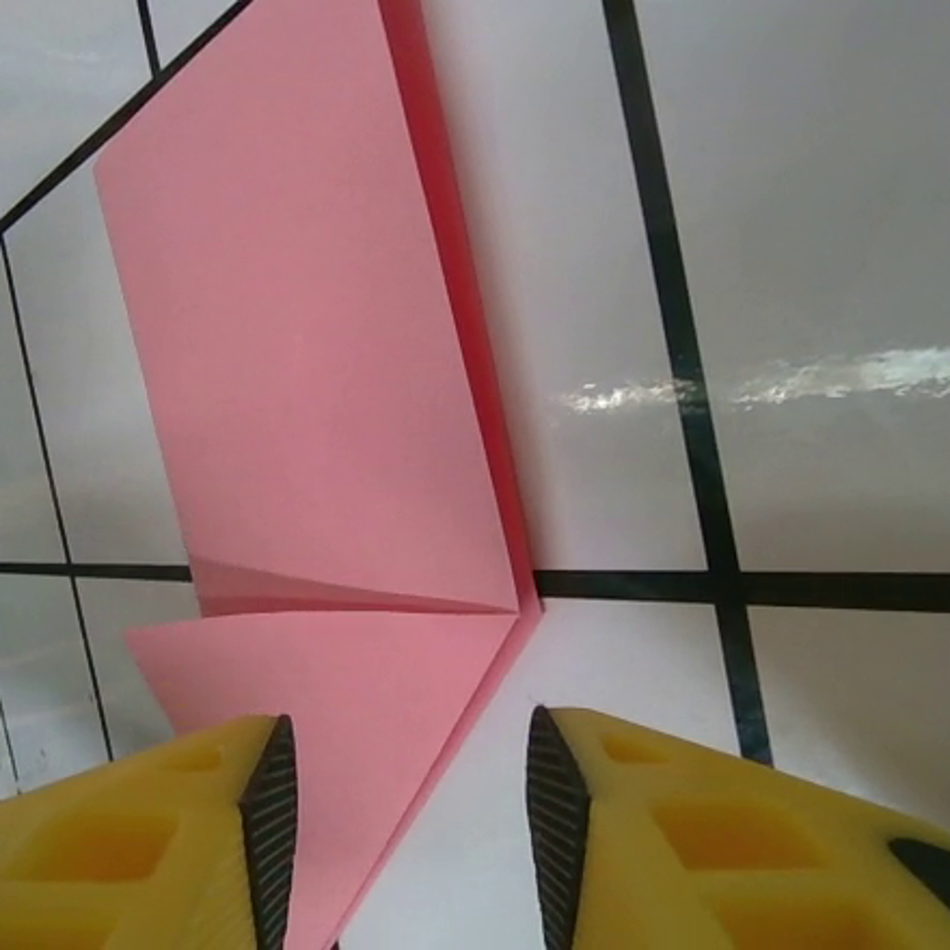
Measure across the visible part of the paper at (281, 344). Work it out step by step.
Actual size ≈ 15.4 cm
Edges: (223, 31), (379, 867)
Apparent size = √((379 - 223)² + (867 - 31)²) = 850 px
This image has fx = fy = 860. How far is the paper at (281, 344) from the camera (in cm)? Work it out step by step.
Depth = focal length × actual size / apparent size = 860 × 15.4 / 850 = 15.6 cm
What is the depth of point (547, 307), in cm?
11.0
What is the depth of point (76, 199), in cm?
20.4
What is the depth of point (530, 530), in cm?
11.8
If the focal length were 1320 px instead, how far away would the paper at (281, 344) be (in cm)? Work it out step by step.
Depth = focal length × actual size / apparent size = 1320 × 15.4 / 850 = 23.9 cm
